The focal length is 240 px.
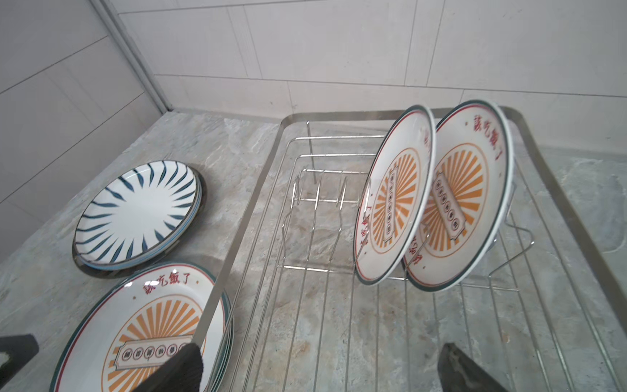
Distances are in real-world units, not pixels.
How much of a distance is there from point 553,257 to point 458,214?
0.590ft

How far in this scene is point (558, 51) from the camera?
356mm

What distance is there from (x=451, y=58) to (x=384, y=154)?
0.715 feet

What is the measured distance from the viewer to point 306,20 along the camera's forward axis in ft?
1.464

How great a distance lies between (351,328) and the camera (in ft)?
0.906

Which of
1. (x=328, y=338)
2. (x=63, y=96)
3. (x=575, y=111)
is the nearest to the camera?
(x=328, y=338)

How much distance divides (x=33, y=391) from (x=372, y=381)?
0.418 meters

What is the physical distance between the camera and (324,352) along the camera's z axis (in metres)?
0.264

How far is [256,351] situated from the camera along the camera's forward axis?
0.901 ft

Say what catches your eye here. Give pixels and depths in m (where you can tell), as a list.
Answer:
- sunburst plate (129,334): 0.290 m
- black-striped plate (140,214): 0.409 m
- silver wire dish rack (354,116)

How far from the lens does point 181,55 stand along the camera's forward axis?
59.2 cm

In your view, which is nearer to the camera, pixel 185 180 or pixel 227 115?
pixel 185 180

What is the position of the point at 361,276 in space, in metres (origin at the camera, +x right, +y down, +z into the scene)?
(0.053, 0.086, 0.264)

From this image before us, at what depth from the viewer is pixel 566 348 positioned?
0.777 ft

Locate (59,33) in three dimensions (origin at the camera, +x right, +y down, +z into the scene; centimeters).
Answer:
(-50.7, -30.3, 51.7)

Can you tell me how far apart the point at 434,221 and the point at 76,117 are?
0.740 metres

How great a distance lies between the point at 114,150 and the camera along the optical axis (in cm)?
62.4

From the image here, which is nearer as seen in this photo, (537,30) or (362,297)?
(362,297)
